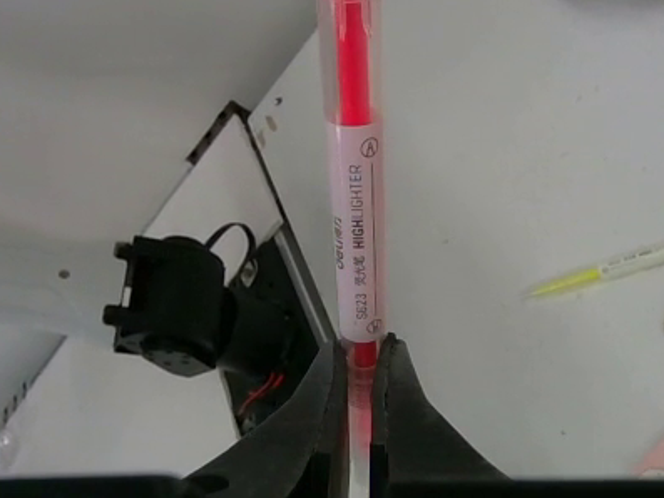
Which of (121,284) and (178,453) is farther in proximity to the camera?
(178,453)

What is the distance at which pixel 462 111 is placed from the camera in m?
0.485

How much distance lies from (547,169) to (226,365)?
275 millimetres

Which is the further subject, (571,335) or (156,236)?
(156,236)

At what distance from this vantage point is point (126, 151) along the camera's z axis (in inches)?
30.17

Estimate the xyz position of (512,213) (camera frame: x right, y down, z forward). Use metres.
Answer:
(0.117, -0.023, 0.420)

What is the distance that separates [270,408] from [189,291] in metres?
0.134

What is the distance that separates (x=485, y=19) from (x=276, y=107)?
0.854 ft

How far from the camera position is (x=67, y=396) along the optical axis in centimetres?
84.7

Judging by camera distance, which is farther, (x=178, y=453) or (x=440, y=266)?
(x=178, y=453)

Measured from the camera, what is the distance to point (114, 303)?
44.4cm

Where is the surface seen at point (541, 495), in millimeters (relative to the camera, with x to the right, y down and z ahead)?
(10, 12, 32)

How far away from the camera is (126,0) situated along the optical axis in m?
0.658

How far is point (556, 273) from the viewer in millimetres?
381

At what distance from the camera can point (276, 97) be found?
0.696 m

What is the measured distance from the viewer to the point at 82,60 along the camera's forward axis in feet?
2.248

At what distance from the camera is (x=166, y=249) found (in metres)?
0.465

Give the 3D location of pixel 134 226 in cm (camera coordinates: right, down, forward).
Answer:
(-24.0, -2.7, 83.7)

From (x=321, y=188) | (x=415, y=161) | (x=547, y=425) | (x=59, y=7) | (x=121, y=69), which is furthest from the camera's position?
(x=121, y=69)

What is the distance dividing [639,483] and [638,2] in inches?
17.25

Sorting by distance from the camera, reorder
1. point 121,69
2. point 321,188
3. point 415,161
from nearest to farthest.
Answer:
point 415,161
point 321,188
point 121,69

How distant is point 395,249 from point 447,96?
0.125 metres

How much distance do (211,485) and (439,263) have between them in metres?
0.393
